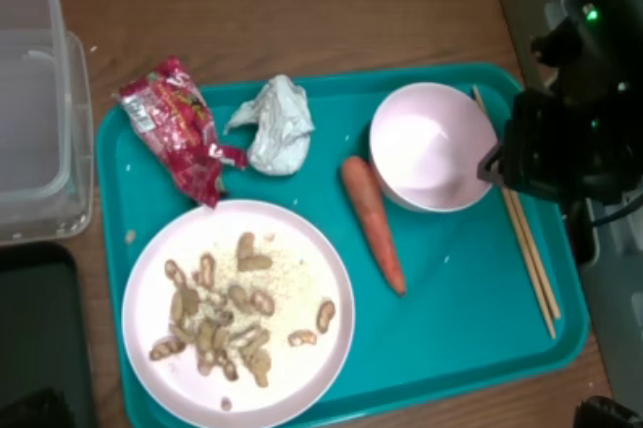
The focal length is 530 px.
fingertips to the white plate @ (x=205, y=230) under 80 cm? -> Yes
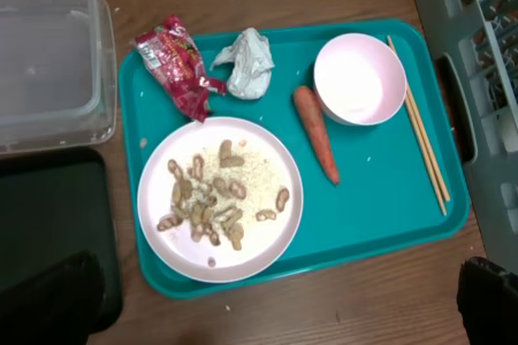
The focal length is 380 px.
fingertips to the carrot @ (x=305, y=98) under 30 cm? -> No
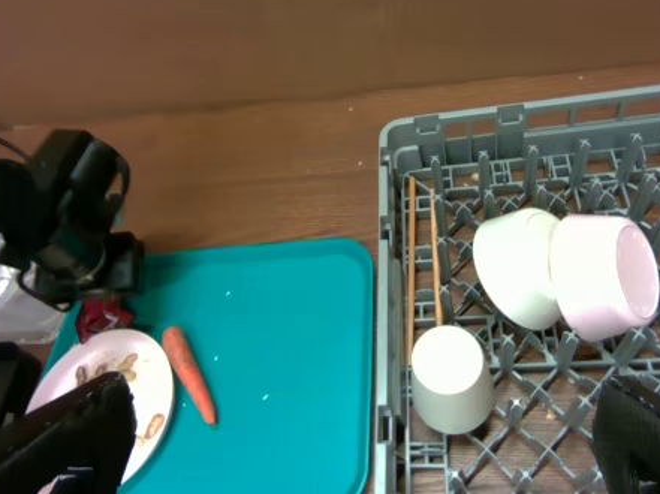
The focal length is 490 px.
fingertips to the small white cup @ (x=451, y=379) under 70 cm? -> Yes
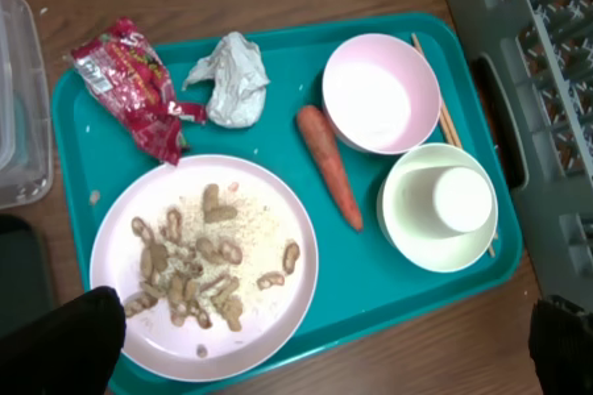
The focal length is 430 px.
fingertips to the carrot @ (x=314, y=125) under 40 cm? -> Yes
